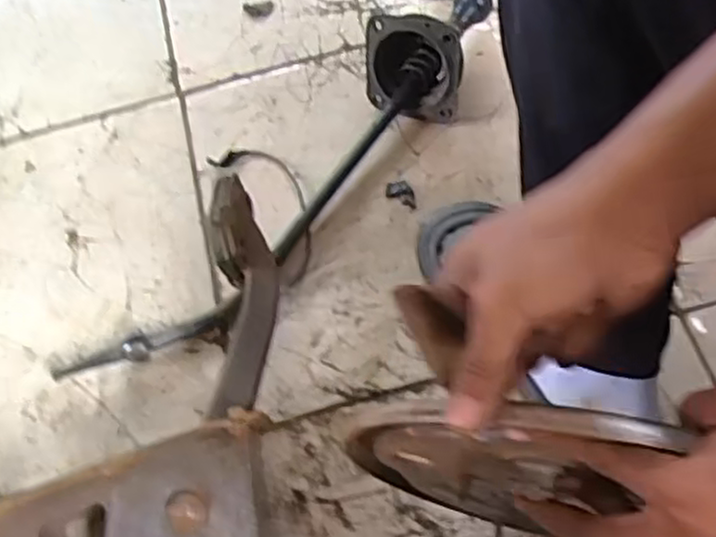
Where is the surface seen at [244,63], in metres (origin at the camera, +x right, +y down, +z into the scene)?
(-0.127, -0.230, 0.823)

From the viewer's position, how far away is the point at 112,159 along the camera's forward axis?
773 mm

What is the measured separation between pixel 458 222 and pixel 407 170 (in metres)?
0.111

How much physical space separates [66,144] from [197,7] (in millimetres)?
228

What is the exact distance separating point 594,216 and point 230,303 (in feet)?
1.448

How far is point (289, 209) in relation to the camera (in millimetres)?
743

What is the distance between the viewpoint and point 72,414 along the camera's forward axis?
0.651m

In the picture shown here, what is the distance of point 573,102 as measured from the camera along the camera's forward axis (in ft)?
1.437

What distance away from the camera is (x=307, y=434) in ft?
2.100

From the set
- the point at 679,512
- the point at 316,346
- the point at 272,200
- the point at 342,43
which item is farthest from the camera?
the point at 342,43

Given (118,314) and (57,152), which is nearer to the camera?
(118,314)

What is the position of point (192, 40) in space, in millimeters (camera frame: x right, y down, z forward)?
(-190, -261, 838)

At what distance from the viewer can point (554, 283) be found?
32.0 cm

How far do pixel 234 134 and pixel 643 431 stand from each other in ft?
1.884

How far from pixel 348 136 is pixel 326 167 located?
42 millimetres

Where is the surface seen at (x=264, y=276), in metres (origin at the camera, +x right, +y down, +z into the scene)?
(-0.081, 0.007, 0.632)

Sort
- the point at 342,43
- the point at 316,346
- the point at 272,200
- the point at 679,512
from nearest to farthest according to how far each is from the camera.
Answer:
the point at 679,512, the point at 316,346, the point at 272,200, the point at 342,43

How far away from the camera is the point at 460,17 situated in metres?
0.790

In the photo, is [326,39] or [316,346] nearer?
[316,346]

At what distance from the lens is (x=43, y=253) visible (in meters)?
0.728

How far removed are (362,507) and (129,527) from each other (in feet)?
0.618

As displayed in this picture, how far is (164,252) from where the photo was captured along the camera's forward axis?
721mm

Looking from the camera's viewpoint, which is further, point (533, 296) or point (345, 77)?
point (345, 77)
